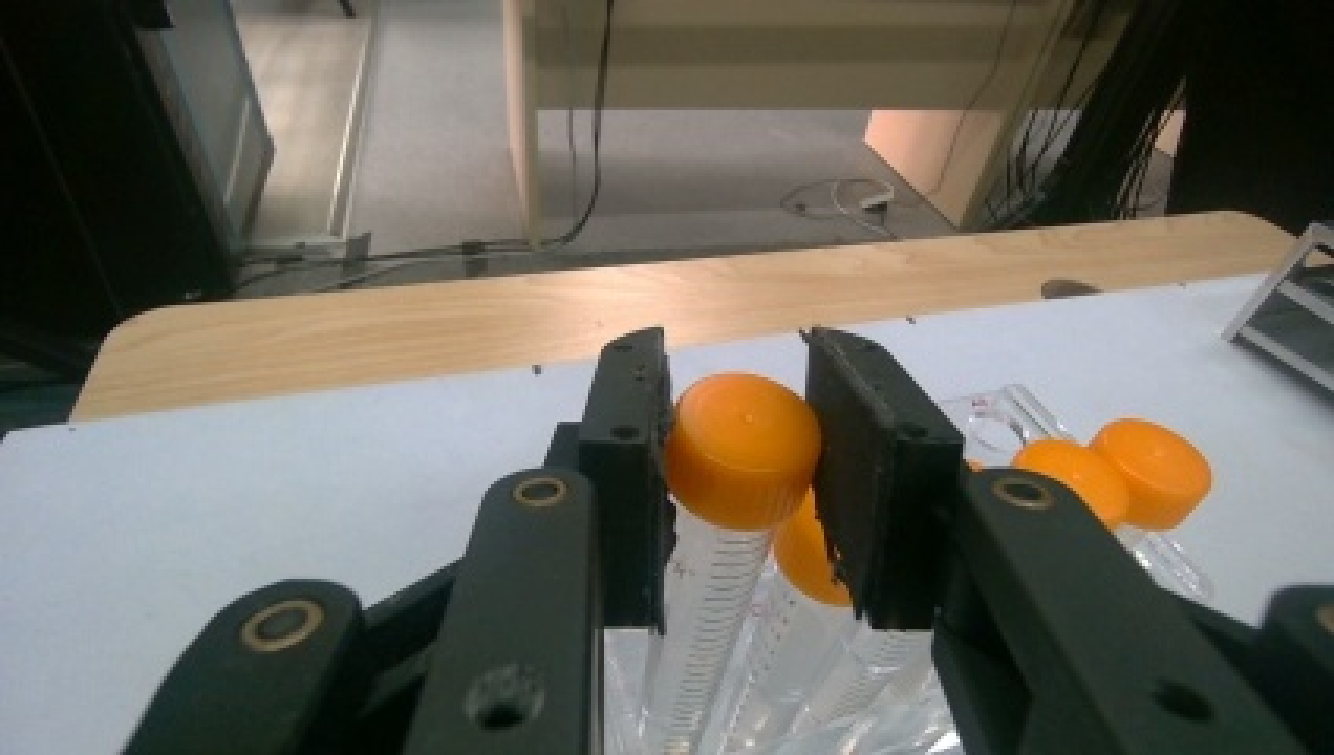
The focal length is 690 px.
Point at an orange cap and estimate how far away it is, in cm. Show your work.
Pixel: (744, 441)
Endpoints: (675, 430), (810, 475)
Size in the image = √((810 − 675)² + (475 − 430)²) = 142 px
Physical size ≈ 2.0 cm
Depth = focal length × physical size ÷ size in the image = 690 × 2.0 ÷ 142 = 9.7 cm
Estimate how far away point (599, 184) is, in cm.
185.6
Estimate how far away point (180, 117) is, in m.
1.075
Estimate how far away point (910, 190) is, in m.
2.014
